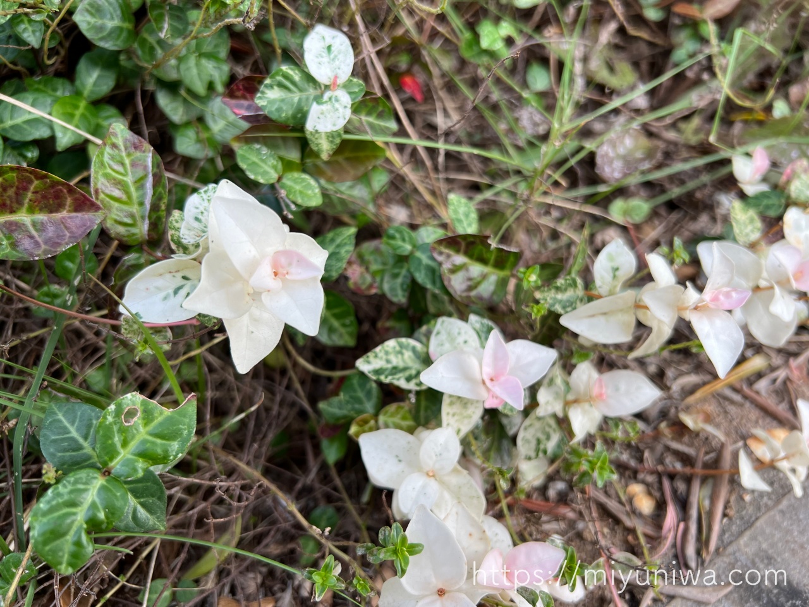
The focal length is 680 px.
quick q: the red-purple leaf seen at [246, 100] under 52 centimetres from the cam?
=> Yes.
